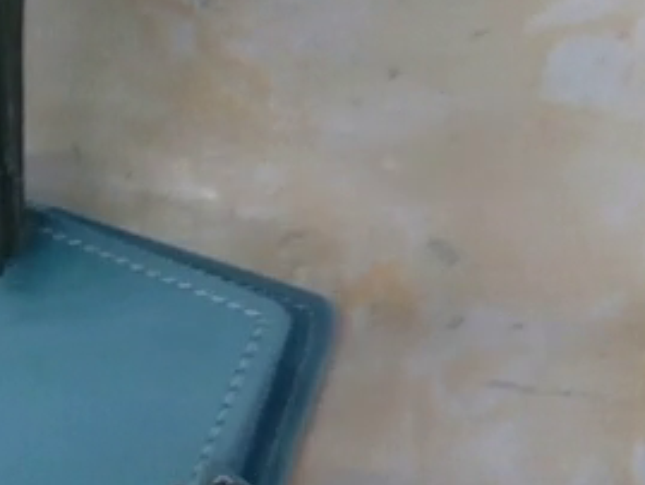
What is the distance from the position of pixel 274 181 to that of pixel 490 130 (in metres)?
0.041

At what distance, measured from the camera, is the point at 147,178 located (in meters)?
0.198

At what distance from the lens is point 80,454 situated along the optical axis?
0.539ft

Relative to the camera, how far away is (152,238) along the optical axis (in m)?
0.186

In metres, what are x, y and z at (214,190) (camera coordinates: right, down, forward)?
(-0.021, -0.009, 0.198)

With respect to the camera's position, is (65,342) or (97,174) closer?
(65,342)

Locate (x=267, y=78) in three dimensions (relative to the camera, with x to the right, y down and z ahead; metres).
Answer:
(-0.011, -0.030, 0.199)

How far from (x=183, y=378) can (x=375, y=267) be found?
50 millimetres

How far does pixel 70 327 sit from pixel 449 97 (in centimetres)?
8.3

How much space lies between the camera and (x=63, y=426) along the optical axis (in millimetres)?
166

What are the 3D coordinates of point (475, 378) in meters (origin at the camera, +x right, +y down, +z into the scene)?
(0.029, 0.026, 0.197)

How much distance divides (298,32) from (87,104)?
0.138 ft

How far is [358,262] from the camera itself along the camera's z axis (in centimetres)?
19.8

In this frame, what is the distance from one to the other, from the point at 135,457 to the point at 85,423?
1.0cm

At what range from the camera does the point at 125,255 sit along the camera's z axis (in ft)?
0.556

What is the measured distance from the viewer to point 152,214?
0.197 metres

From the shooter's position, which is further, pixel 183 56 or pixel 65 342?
pixel 183 56

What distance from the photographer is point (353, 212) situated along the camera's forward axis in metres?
0.198

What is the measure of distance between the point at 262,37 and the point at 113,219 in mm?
44

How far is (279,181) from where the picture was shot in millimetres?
198
